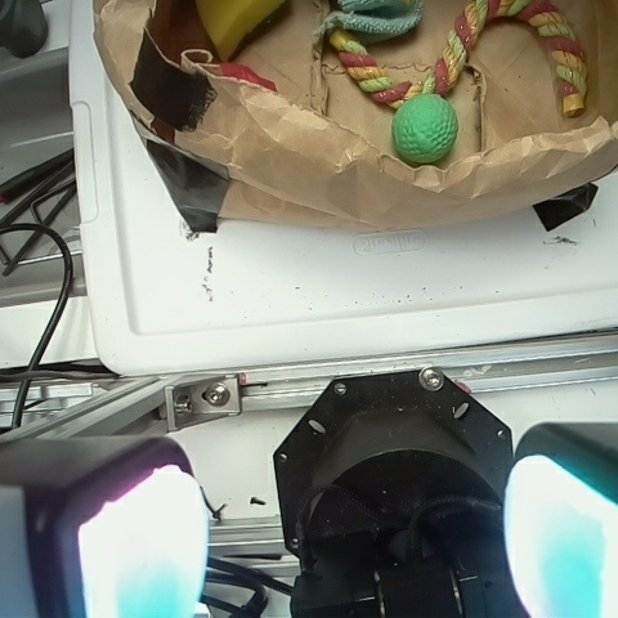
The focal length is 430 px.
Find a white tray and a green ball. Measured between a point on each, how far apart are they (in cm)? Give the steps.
White tray: at (401, 282), depth ≈ 28.0 cm
Green ball: at (428, 130), depth ≈ 24.9 cm
Offset across the image ≈ 8.9 cm
Depth offset = 28.0 − 24.9 = 3.1 cm
Total distance = √(offset across the image² + depth offset²) = √(8.9² + 3.1²) = 9.4 cm
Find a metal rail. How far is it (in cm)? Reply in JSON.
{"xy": [489, 374], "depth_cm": 28.1}
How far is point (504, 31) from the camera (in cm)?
27.1
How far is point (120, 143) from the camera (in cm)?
29.1
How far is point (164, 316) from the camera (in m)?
0.289
